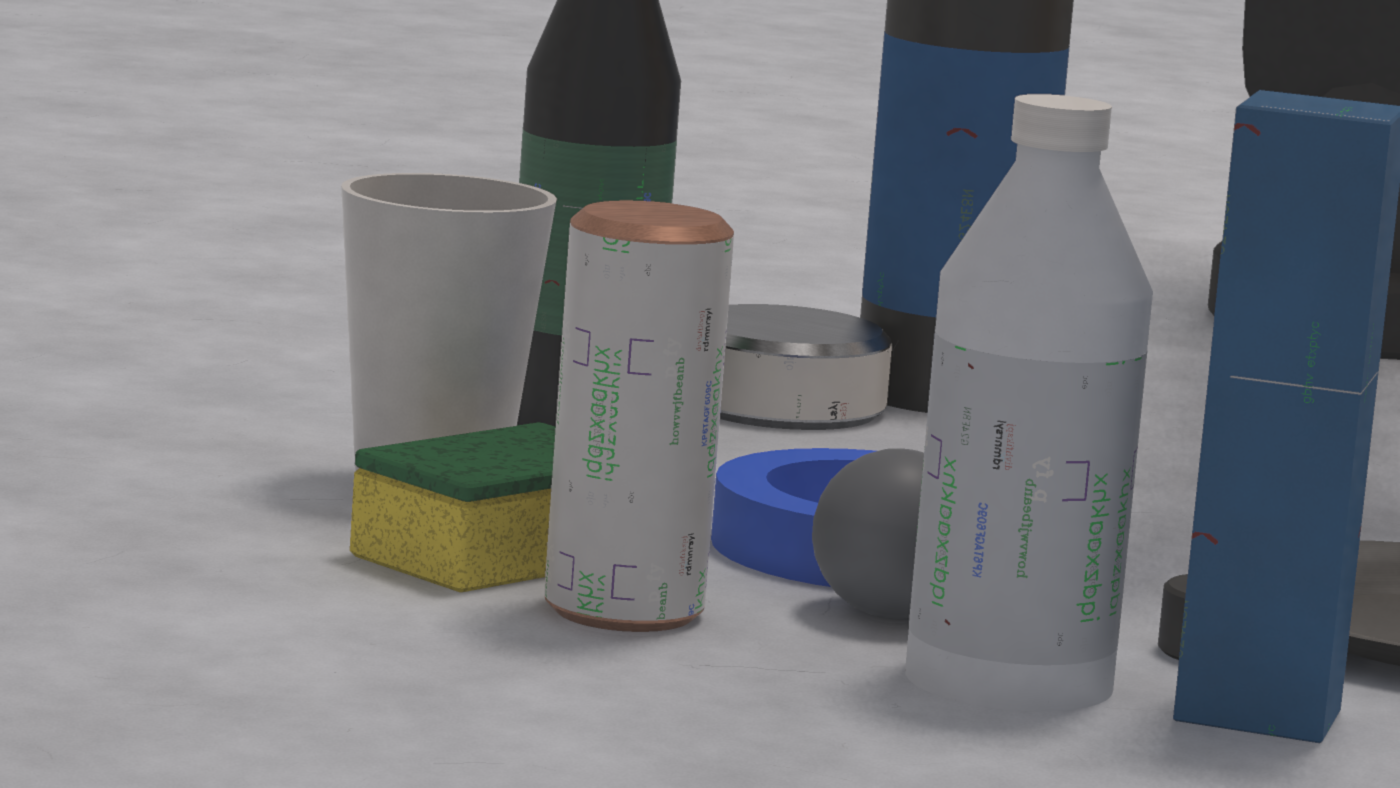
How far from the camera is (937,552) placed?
1336mm

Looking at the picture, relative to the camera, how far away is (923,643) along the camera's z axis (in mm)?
1346

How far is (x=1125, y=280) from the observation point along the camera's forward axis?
1316mm

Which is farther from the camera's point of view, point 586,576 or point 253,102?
point 253,102

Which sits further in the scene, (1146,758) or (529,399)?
(529,399)

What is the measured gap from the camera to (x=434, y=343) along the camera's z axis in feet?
4.944

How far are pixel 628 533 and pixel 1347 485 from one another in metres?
0.233

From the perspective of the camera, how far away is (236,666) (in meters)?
1.314

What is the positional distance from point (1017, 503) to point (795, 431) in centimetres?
38.1

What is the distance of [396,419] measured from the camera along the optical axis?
1.519 metres

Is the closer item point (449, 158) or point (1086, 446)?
point (1086, 446)

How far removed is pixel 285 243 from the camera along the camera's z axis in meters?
2.002

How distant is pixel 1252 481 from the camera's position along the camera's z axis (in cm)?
131.1

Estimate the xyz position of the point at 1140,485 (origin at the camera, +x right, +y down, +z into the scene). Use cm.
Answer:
(17.0, 3.5, 164.7)

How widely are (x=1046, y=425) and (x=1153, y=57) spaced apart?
63.83 inches

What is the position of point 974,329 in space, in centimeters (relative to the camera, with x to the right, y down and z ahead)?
(8.5, -2.0, 131.5)

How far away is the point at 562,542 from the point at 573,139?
0.281m
